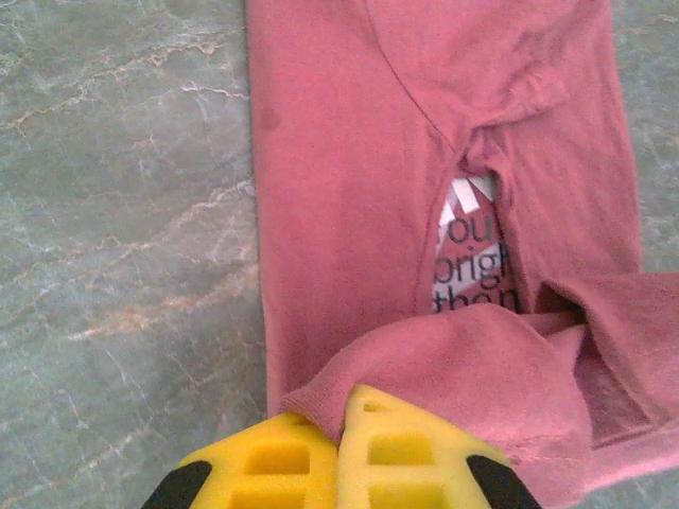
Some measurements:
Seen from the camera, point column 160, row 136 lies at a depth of 18.8 centimeters.
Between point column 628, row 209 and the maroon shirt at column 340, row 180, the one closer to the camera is the maroon shirt at column 340, row 180.
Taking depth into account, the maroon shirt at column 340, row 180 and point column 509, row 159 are 10.4 centimeters apart.
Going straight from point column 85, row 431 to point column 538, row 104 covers 28.8 centimeters.
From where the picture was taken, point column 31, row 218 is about 17.2 centimeters away.
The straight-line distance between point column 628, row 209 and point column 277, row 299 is 22.8 centimeters.
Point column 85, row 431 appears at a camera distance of 17.3 centimeters.
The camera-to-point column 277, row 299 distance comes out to 19.7 centimeters.
